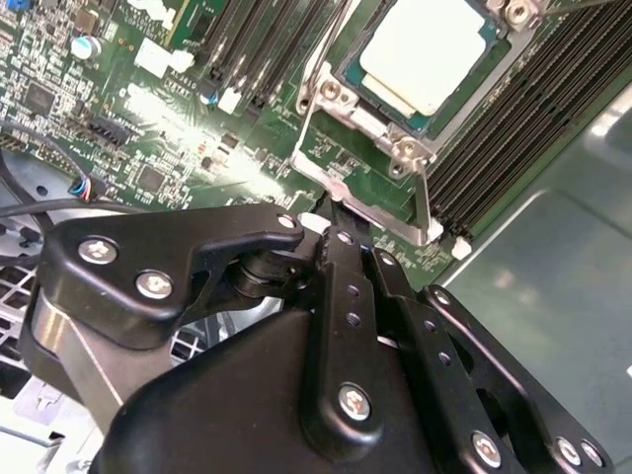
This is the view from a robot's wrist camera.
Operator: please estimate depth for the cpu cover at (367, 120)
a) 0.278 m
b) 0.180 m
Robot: b
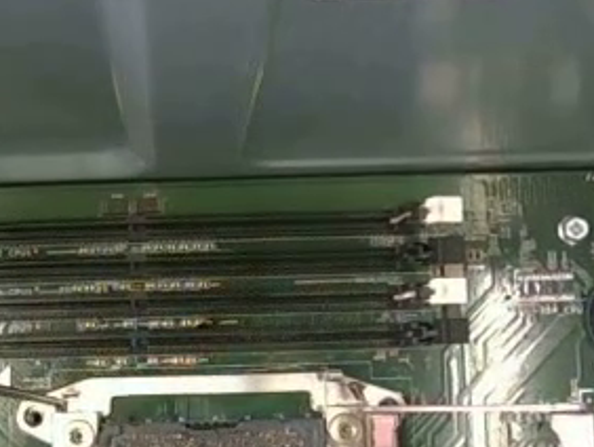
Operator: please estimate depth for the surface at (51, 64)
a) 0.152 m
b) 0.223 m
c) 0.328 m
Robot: a
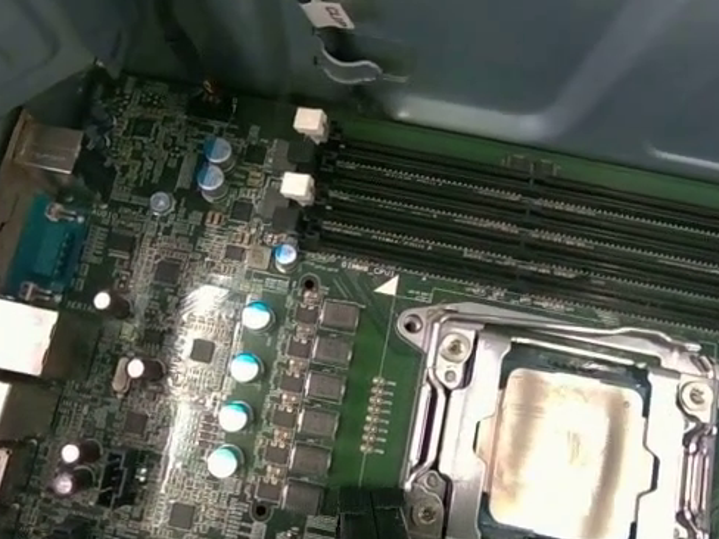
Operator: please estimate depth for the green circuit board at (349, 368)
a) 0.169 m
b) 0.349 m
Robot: a
